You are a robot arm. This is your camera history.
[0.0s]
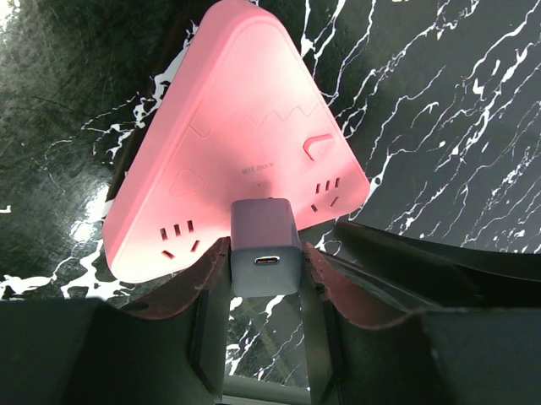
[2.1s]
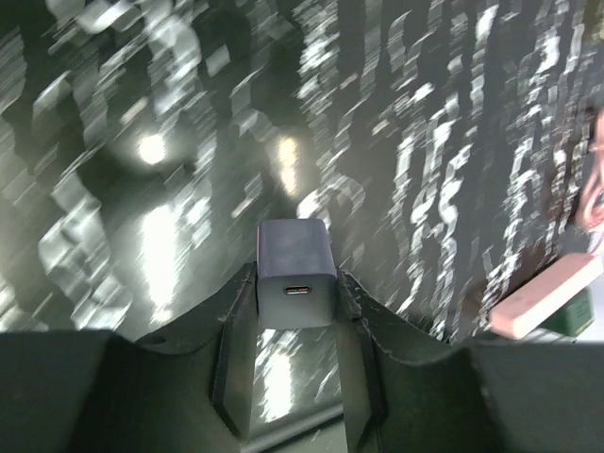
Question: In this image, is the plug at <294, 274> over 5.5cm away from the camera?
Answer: yes

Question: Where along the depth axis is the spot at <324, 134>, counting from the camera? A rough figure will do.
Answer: roughly 28cm

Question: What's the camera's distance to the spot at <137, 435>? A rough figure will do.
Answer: roughly 4cm

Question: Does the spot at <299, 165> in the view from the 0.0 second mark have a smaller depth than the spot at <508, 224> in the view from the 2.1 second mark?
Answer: yes

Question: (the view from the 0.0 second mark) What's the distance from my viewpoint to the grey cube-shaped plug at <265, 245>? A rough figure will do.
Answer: roughly 13cm

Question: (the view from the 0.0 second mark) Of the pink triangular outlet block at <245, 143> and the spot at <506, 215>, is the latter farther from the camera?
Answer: yes

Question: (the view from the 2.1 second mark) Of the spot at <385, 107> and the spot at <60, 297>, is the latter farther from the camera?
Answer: no

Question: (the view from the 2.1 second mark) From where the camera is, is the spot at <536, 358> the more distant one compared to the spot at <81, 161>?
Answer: no

